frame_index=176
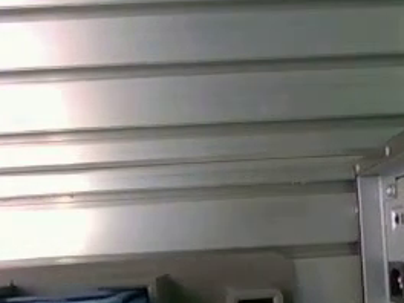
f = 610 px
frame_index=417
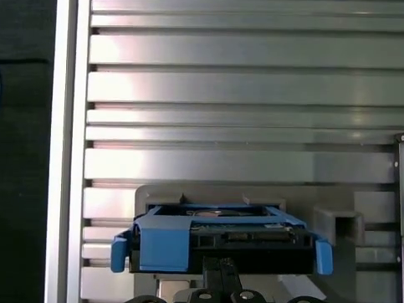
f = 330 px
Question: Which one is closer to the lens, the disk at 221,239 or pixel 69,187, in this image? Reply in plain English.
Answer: The disk at 221,239, it seems.

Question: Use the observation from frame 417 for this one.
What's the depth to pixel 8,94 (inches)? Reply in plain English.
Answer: It's about 45.9 in away.

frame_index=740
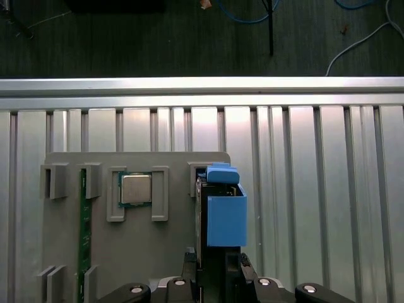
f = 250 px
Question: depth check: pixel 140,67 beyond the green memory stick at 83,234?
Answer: yes

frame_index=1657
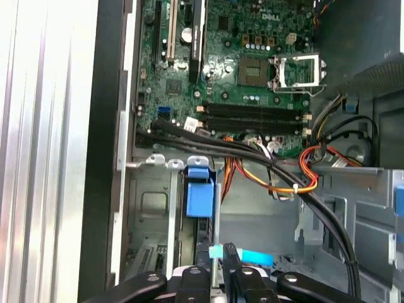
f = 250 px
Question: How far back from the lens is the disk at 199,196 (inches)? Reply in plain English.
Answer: Somewhere near 8.1 in.

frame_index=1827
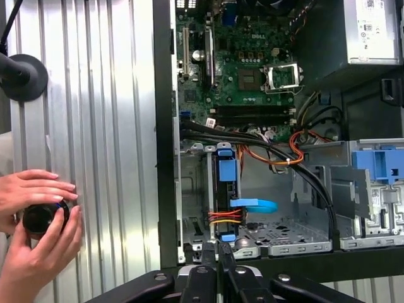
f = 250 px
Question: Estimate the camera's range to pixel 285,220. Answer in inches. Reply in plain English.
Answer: Estimated at 18.2 in.

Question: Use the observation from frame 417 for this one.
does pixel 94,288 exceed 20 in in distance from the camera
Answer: no

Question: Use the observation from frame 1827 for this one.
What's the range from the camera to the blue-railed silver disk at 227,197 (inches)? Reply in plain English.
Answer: The depth is 12.5 in.

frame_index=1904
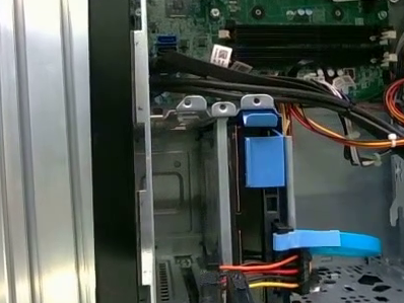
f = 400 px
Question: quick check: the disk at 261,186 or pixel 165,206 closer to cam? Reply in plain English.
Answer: It's the disk at 261,186.

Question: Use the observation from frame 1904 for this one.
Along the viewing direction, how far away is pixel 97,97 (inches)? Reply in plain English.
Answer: Its depth is about 7.3 in.

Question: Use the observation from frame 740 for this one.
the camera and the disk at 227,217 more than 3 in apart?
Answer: yes

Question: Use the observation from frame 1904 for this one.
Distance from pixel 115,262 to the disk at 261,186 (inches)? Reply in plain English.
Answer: It comes to 3.2 in.

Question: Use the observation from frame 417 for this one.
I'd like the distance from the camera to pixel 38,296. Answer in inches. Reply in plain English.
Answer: Close to 44.3 in.

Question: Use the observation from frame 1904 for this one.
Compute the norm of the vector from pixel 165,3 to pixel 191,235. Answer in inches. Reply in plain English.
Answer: ~8.1 in

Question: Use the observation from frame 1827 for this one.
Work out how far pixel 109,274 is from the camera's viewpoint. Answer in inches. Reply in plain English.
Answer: Estimated at 16.7 in.

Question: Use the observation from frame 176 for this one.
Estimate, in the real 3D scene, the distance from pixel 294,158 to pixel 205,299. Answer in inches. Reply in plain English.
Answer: About 4.1 in, straight-line.

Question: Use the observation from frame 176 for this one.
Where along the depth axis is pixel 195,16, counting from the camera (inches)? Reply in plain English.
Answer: About 15.6 in.

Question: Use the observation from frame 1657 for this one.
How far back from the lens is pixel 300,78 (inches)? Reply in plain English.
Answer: Approximately 14.1 in.

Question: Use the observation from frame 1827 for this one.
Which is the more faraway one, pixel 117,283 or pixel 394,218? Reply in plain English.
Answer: Probably pixel 117,283.

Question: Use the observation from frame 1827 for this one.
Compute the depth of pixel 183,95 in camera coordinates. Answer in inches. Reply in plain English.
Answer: About 17.9 in.

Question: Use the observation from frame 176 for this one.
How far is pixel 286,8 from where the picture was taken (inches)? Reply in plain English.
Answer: Maybe 15.5 in.

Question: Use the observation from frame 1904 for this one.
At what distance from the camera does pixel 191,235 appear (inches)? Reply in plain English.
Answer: It's roughly 14.3 in from the lens.

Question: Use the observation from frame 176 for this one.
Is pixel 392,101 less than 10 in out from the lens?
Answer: no

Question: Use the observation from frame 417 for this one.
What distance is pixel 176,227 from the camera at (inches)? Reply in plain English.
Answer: 7.1 in or so.

